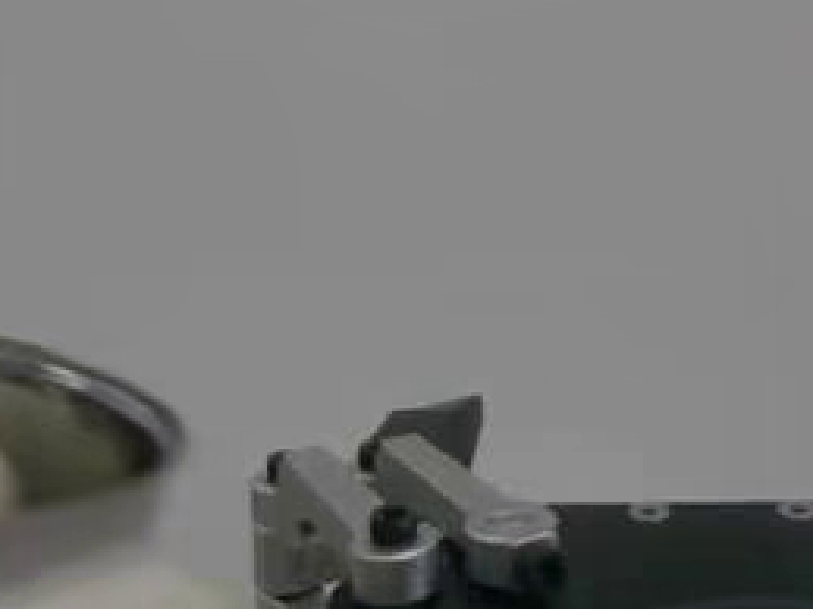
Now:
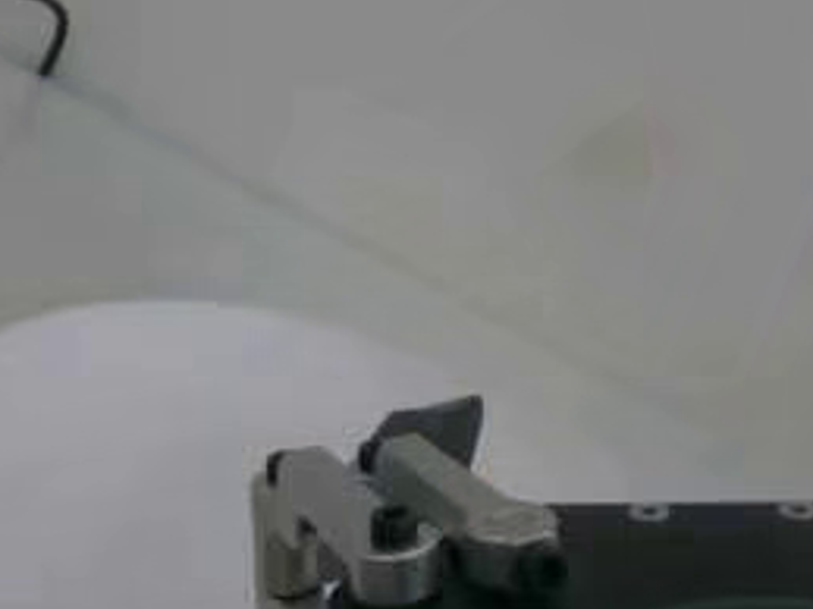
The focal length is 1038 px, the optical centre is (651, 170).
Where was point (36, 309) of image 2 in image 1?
out of view
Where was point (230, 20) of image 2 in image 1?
hidden
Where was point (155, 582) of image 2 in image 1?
out of view
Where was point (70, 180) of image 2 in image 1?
out of view
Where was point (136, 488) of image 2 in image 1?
out of view
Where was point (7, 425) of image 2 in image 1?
out of view
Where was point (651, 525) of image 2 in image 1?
on the gripper
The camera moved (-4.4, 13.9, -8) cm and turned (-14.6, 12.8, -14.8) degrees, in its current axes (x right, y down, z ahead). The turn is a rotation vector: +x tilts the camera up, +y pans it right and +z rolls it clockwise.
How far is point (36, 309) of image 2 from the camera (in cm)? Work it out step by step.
Match in image 1: out of view, so can't triangulate
Estimated depth ≈ 40.8 cm
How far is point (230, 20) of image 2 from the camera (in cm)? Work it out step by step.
Match in image 1: hidden, so can't triangulate
Estimated depth ≈ 68.2 cm
